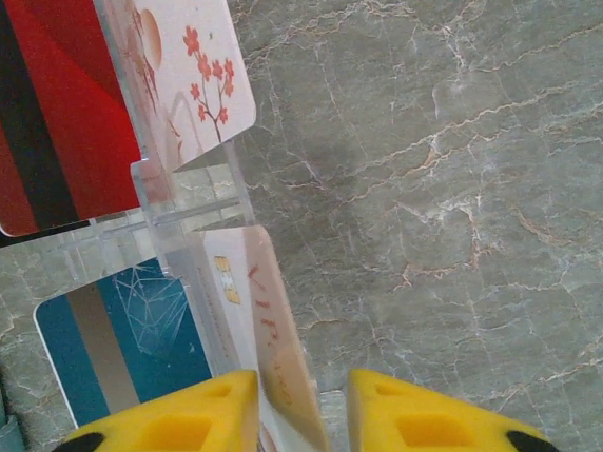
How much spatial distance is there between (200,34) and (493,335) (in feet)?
0.57

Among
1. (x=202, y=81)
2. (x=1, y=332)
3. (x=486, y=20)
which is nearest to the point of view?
(x=202, y=81)

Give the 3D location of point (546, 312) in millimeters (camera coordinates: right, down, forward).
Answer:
(110, 39, 183)

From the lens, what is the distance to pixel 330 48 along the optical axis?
0.566 ft

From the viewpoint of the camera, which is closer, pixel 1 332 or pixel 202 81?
pixel 202 81

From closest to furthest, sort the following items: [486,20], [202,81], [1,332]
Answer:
1. [202,81]
2. [486,20]
3. [1,332]

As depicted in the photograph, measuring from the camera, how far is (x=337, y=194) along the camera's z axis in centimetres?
18.0

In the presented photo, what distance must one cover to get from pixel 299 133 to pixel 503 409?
0.16 metres

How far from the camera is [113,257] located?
0.617 feet

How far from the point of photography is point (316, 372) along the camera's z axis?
0.626 feet

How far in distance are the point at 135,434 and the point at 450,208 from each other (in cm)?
15.2

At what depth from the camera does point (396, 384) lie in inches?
3.17

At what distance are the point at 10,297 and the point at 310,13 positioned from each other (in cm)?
18.8

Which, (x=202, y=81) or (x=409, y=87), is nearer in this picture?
(x=202, y=81)

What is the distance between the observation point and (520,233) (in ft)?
0.59

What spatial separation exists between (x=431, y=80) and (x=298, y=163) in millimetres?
65

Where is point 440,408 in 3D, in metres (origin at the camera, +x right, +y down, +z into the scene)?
(0.024, 0.032, 0.071)

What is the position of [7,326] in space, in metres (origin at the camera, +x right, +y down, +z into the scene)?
(-0.141, 0.048, 0.195)

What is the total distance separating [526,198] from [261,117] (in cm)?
11.9

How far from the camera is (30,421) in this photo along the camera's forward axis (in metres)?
0.20

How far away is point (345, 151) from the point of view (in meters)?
0.18

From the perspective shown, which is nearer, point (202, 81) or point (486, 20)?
point (202, 81)

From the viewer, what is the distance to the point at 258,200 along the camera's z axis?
181 mm
